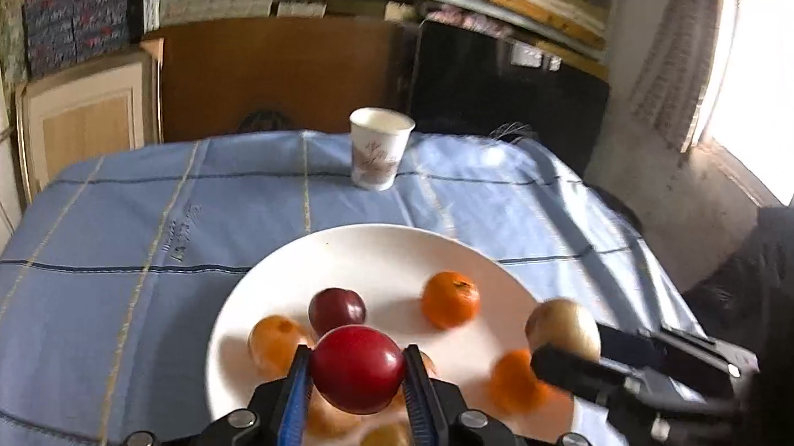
Is the paper cup narrow enough to fit between the fingers when they open to 30 mm? -> Nope
To get to the white plate at (387,263), does the paper cup need to travel up or down in the frame? -> Down
